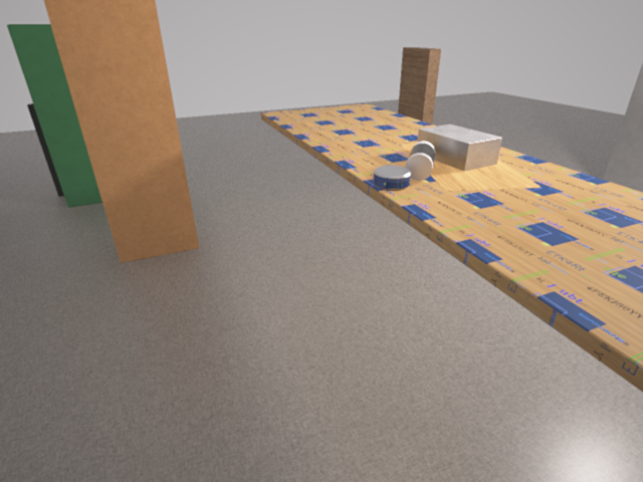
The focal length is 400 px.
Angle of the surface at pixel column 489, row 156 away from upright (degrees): 0
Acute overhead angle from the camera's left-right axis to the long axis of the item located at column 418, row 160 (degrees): 73
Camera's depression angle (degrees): 28
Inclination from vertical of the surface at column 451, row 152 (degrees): 0
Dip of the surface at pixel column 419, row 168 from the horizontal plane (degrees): 90
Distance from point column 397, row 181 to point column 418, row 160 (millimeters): 94
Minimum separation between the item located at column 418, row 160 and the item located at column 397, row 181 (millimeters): 8
